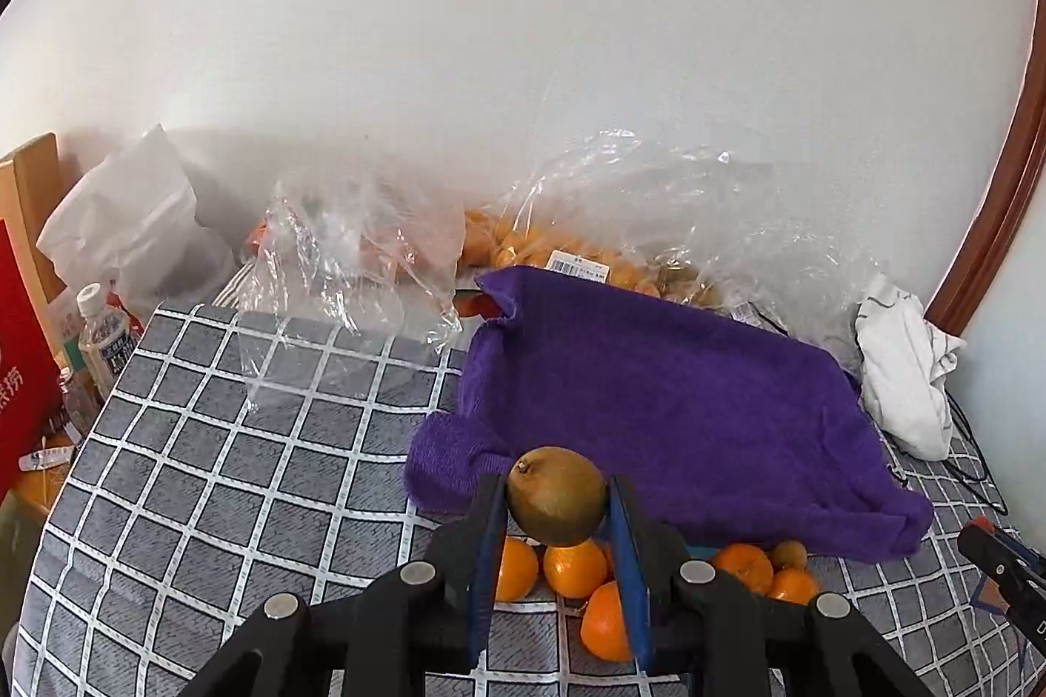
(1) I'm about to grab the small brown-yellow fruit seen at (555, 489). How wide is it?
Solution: 2.6 cm wide.
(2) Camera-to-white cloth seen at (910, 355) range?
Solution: It's 38.1 cm away.
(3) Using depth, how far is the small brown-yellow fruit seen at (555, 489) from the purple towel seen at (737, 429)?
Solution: Looks like 27.4 cm.
